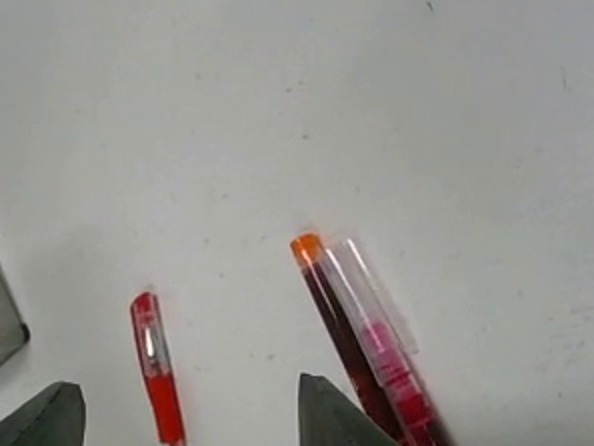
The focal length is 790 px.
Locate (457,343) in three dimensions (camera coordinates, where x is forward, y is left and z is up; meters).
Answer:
(0.249, -0.049, -0.038)

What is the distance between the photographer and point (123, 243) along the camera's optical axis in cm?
34.7

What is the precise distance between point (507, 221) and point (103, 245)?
193 millimetres

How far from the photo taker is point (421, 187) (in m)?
0.25

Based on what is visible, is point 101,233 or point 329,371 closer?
point 329,371

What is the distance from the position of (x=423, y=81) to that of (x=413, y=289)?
6.4cm

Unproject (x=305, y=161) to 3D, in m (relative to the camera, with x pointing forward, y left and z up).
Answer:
(0.279, -0.002, 0.021)

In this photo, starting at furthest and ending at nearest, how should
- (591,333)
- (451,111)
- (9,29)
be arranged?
(9,29), (451,111), (591,333)

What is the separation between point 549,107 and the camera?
22.5 centimetres

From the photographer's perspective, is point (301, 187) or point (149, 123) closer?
point (301, 187)

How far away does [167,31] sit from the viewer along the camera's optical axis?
0.32m

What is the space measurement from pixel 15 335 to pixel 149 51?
0.17 m

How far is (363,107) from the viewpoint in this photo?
0.26m

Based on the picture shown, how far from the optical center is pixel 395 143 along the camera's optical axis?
0.839 ft

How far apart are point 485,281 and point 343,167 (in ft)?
0.20

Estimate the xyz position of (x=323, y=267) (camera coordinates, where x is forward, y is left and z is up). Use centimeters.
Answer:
(27.2, -0.8, -1.5)

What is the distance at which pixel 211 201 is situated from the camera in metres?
0.31

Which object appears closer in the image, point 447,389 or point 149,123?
point 447,389

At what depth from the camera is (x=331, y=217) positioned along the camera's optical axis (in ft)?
0.90

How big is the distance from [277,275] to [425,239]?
6.3 centimetres

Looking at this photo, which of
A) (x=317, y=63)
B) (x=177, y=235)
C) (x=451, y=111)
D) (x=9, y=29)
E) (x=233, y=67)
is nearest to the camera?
(x=451, y=111)

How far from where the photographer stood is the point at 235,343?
310 mm

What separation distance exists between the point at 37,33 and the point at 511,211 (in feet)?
0.81
